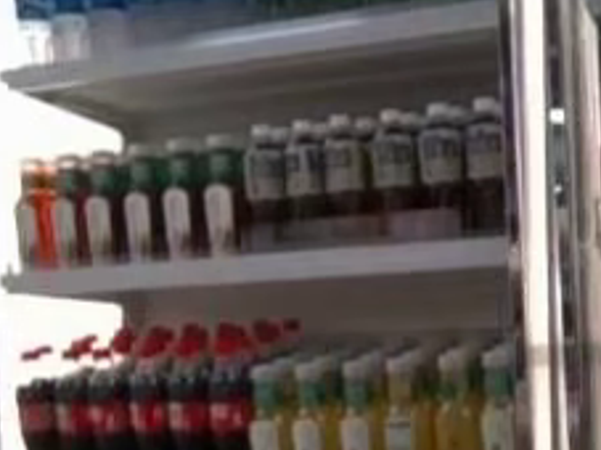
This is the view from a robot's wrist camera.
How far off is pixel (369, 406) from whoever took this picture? About 127 cm.
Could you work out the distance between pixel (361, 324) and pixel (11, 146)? About 115 cm.
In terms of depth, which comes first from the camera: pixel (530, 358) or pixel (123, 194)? Pixel (530, 358).
